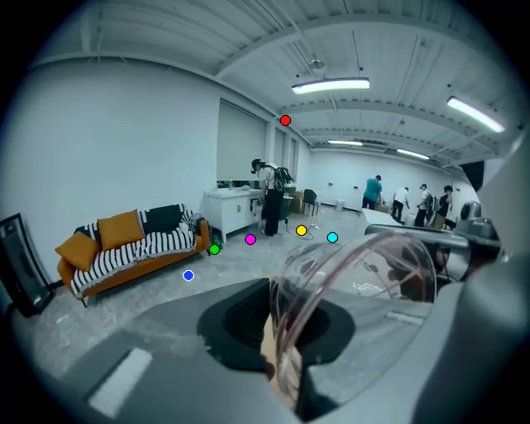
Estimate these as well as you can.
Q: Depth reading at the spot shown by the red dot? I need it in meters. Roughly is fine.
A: 3.0
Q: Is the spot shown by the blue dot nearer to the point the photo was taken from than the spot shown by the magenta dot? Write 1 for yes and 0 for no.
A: 1
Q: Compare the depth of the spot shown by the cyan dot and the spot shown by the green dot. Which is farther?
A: spot shown by the cyan dot
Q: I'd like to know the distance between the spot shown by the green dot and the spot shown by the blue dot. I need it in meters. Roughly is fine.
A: 0.6
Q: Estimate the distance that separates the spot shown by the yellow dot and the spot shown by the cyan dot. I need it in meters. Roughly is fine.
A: 0.7
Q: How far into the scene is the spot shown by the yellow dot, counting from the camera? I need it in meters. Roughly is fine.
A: 2.6
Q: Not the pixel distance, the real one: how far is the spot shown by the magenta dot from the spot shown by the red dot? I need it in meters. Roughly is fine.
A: 3.2
